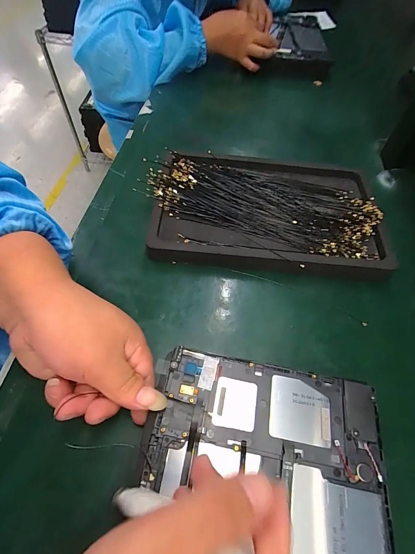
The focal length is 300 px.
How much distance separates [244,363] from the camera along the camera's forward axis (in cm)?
22.3

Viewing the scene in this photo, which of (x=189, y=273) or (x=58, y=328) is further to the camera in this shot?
(x=189, y=273)

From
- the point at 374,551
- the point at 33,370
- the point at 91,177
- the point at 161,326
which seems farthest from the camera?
the point at 91,177

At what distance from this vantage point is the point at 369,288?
0.280 m

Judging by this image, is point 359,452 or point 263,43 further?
point 263,43

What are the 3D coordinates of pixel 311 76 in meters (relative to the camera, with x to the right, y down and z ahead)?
(0.168, -0.324, 0.484)

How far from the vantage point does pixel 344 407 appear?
0.208 metres

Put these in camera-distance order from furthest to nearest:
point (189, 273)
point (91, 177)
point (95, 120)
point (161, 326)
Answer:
1. point (91, 177)
2. point (95, 120)
3. point (189, 273)
4. point (161, 326)

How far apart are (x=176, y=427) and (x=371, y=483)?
125mm

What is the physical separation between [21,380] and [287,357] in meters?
0.213

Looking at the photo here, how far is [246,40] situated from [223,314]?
0.425 m

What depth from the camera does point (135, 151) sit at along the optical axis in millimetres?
380

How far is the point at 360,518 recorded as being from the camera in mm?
176

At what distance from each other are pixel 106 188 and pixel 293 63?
37.9 centimetres

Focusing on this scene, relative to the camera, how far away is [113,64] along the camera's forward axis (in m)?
0.479

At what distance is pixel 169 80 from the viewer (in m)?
0.485

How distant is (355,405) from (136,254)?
22.8 cm

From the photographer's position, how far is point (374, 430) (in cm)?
19.9

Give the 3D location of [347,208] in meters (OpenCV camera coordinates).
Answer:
(0.147, -0.072, 0.314)

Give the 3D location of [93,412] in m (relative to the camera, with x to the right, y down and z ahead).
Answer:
(-0.075, 0.089, 0.195)

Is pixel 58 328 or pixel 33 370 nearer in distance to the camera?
pixel 58 328

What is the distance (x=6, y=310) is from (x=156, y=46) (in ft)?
1.516

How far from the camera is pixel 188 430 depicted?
7.76 inches
